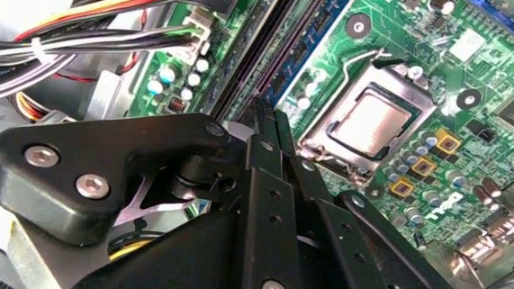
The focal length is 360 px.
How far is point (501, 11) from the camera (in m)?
0.149
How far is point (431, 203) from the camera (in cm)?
21.6
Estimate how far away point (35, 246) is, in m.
0.070
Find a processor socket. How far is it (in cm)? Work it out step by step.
Position in the image: (361, 128)
Opposite edges: (325, 166), (407, 79)
Size in the image = sqrt((407 - 325)^2 + (166 - 79)^2) = 120 px
Actual size: about 6.5 cm
Depth = focal length * actual size / size in the image = 360 * 6.5 / 120 = 19.5 cm
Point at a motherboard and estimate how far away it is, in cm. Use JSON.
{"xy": [385, 45], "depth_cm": 17.4}
